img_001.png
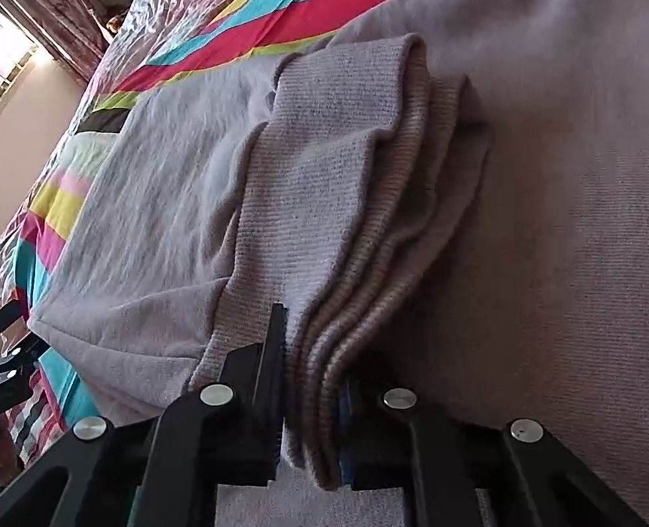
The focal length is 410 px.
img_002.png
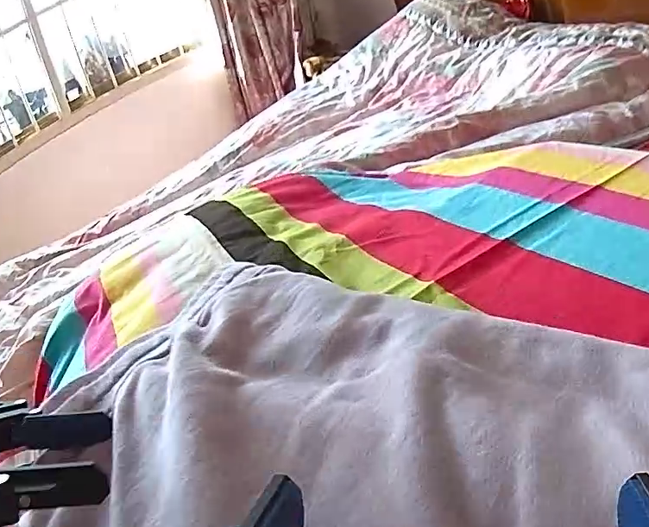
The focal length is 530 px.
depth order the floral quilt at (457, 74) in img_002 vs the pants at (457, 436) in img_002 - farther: the floral quilt
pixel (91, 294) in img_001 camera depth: 0.22 m
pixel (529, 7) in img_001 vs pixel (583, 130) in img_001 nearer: pixel (583, 130) in img_001
